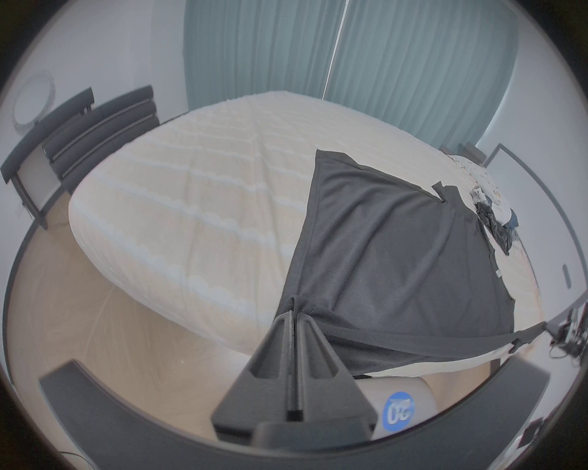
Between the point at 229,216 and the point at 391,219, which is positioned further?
the point at 391,219

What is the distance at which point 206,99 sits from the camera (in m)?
1.434

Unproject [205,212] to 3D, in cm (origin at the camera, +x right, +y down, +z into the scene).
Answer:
(-11.3, -2.8, 18.6)

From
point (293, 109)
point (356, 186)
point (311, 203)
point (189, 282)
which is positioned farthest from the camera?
point (293, 109)

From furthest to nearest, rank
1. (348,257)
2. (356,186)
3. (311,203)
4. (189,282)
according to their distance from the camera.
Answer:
(356,186)
(311,203)
(348,257)
(189,282)

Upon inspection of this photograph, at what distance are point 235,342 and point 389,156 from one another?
24.20 inches

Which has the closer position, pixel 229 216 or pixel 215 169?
pixel 229 216

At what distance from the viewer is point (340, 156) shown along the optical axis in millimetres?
315

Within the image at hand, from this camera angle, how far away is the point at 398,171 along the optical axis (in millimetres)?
385

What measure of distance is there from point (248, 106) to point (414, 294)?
2.597 feet

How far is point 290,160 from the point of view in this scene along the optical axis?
11.69 inches

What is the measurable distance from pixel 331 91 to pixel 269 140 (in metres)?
1.398

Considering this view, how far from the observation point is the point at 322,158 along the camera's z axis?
30.8 centimetres

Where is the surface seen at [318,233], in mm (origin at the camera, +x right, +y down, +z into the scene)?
(31, -1, 198)

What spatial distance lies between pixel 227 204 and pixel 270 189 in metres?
0.067

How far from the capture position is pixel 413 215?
26.1 centimetres

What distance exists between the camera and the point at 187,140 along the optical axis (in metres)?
0.296

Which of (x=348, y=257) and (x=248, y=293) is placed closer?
(x=248, y=293)

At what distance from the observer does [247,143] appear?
1.024 ft

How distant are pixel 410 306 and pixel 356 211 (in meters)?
0.151

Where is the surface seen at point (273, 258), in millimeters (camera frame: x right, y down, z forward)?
(-21, 25, 168)

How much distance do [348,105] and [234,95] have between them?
125.2 centimetres

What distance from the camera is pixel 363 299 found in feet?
0.511
